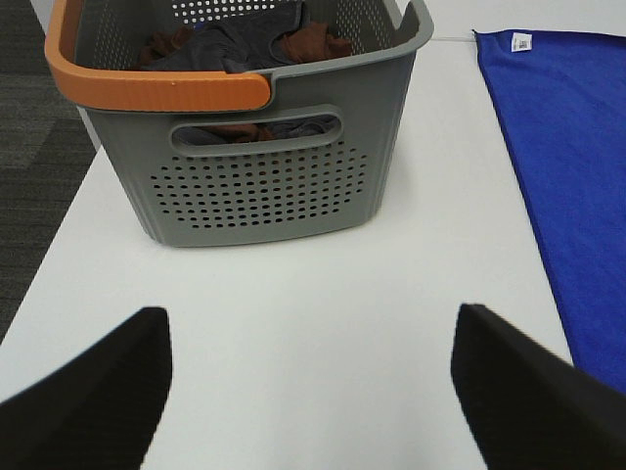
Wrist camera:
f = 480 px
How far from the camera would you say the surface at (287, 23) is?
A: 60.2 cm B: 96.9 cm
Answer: A: 60.2 cm
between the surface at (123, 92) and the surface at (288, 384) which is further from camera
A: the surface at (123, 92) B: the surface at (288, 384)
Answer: B: the surface at (288, 384)
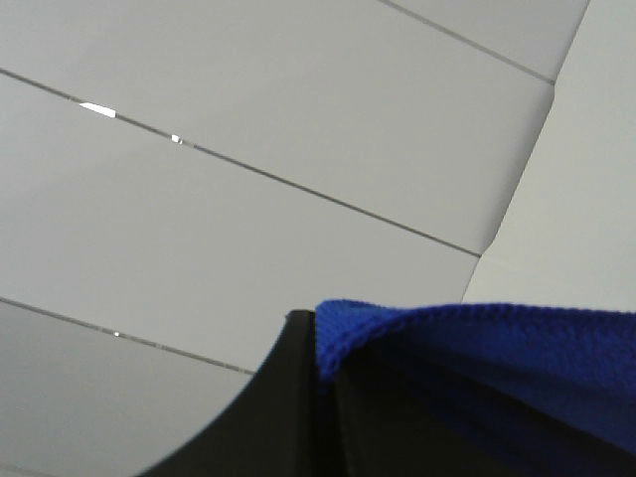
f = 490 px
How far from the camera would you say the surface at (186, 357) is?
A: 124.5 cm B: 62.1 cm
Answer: B: 62.1 cm
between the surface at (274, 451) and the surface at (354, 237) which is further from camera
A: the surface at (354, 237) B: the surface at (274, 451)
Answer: A: the surface at (354, 237)
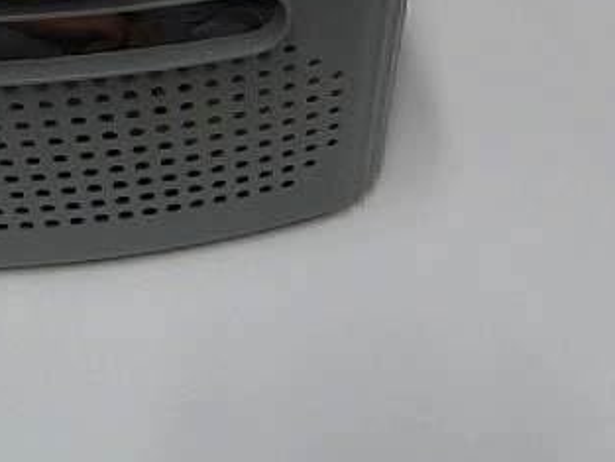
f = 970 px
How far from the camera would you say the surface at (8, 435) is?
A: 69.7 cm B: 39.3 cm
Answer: B: 39.3 cm
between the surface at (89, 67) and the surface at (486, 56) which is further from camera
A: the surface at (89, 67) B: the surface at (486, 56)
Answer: B: the surface at (486, 56)
